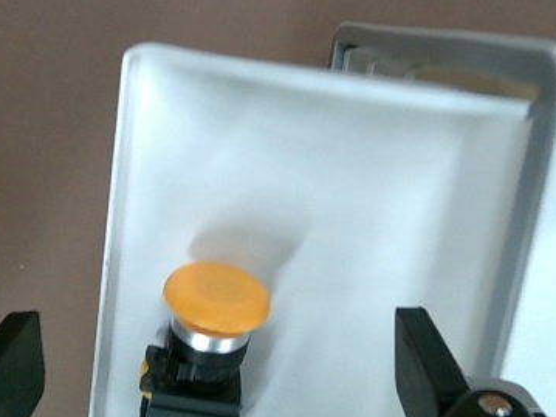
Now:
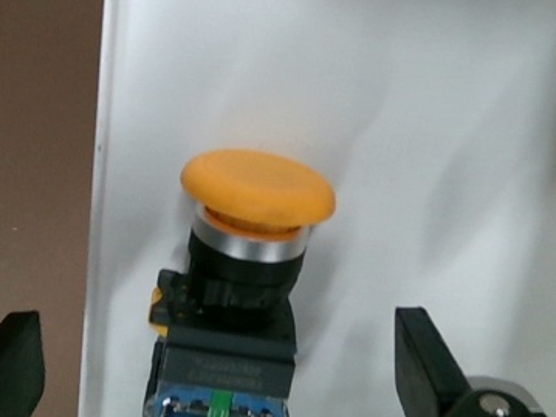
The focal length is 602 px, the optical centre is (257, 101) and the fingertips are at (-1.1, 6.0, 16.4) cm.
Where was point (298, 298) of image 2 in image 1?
[245, 366]
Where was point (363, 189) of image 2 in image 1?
[290, 296]
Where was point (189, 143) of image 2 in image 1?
[172, 255]
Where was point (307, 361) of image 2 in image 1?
[252, 410]
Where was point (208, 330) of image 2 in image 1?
[180, 396]
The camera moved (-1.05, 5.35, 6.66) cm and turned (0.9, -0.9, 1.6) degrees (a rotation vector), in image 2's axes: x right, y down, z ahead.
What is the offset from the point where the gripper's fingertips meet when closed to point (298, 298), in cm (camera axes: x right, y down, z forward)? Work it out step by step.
In image 1: (245, 366)
Lens distortion: small
Corrected for the turn = (245, 366) rotated by (-0.9, 0.9, -1.6) degrees = (262, 377)
Parallax in y = 377 − 298 = 79 px
Pixels from centre = 377 − 101 = 276 px
Depth = (focal length × move down − pixels from centre × move ahead) ÷ parallax = (602 × 5.35 − 276 × 6.66) ÷ 79 = (3220.7 − 1838.16) ÷ 79 = 1382.54 ÷ 79 = 17.5 cm
Right of the camera = (x − centre x) × depth ÷ focal length = (298 − 257) × 17.5 ÷ 602 = 1.2 cm
Down from the camera = (y − centre y) × depth ÷ focal length = (298 − 101) × 17.5 ÷ 602 = 5.7 cm
Offset = (right, down, depth) − fingertips = (1.2, 5.7, 17.5) − (-1.1, 6.0, 16.4) = (2.3, -0.3, 1.1) cm
Between the fingers? maybe
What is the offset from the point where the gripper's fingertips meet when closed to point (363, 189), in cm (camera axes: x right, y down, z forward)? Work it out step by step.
In image 1: (290, 296)
Lens distortion: small
Corrected for the turn = (290, 296) rotated by (-0.9, 0.9, -1.6) degrees = (305, 306)
Parallax in y = 306 − 189 = 117 px
Pixels from centre = 306 − 101 = 205 px
Depth = (focal length × move down − pixels from centre × move ahead) ÷ parallax = (602 × 5.35 − 205 × 6.66) ÷ 117 = (3220.7 − 1365.3) ÷ 117 = 1855.4 ÷ 117 = 15.9 cm
Right of the camera = (x − centre x) × depth ÷ focal length = (363 − 257) × 15.9 ÷ 602 = 2.8 cm
Down from the camera = (y − centre y) × depth ÷ focal length = (189 − 101) × 15.9 ÷ 602 = 2.3 cm
Offset = (right, down, depth) − fingertips = (2.8, 2.3, 15.9) − (-1.1, 6.0, 16.4) = (3.9, -3.7, -0.5) cm
Between the fingers? no
